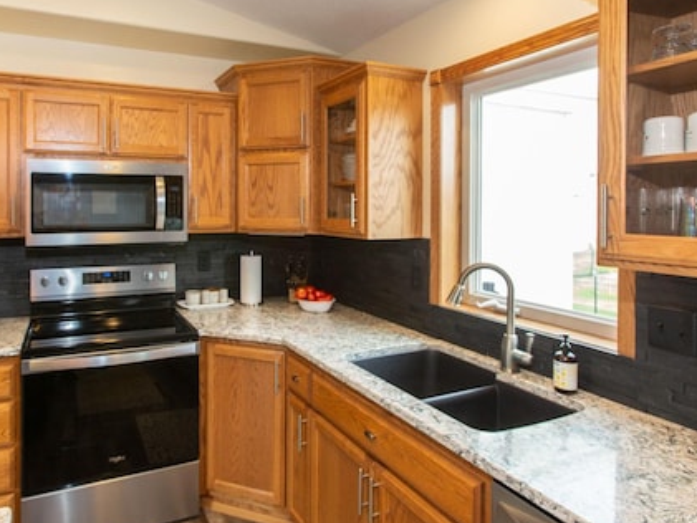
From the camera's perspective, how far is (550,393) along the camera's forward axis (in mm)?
1711

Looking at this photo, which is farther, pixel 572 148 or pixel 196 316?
pixel 196 316

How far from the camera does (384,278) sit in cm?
265

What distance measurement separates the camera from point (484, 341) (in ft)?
6.85

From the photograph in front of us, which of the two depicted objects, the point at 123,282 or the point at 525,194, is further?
the point at 123,282

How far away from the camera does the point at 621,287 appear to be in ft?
5.36

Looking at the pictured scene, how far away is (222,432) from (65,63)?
2105 millimetres

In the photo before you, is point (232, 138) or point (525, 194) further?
point (232, 138)

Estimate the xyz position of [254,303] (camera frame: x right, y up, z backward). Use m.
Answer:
(-0.56, -0.24, -2.89)

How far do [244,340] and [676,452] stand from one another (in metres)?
1.55

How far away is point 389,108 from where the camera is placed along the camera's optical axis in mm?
2261

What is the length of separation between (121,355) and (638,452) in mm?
1835

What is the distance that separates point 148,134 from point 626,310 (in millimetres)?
2184

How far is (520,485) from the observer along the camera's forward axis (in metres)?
1.17

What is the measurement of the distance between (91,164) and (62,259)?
1.92ft

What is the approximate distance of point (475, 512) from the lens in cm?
130

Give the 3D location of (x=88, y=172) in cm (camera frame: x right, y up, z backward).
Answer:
(-127, 43, -226)

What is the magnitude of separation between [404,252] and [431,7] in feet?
3.74

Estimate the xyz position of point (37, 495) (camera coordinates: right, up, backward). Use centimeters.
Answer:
(-131, -98, -200)

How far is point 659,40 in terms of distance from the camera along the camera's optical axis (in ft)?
4.31

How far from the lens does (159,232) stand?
247cm
